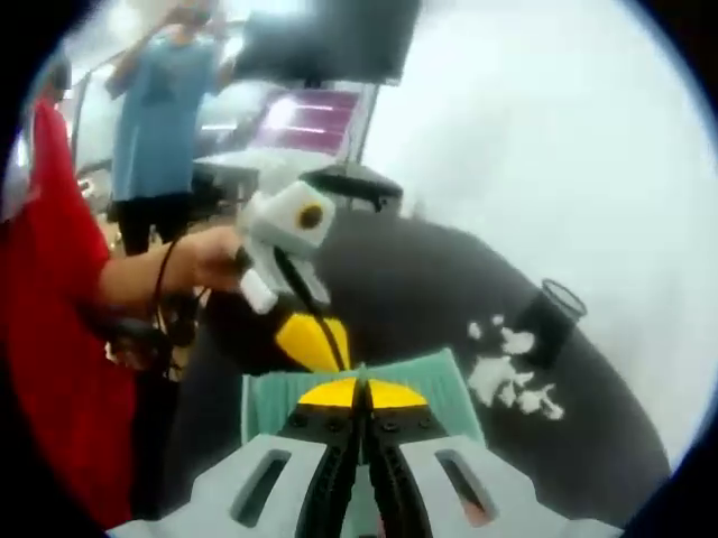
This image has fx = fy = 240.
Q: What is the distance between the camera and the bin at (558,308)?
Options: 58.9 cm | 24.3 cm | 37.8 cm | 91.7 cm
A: 24.3 cm
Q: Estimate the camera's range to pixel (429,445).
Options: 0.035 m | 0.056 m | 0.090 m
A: 0.056 m
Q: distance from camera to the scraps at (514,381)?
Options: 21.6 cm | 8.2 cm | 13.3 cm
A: 21.6 cm
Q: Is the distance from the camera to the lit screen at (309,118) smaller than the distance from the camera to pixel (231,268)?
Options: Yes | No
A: No
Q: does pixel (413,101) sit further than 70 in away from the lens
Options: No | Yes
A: No
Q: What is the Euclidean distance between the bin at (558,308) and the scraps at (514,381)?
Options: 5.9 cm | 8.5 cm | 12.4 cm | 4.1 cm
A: 12.4 cm
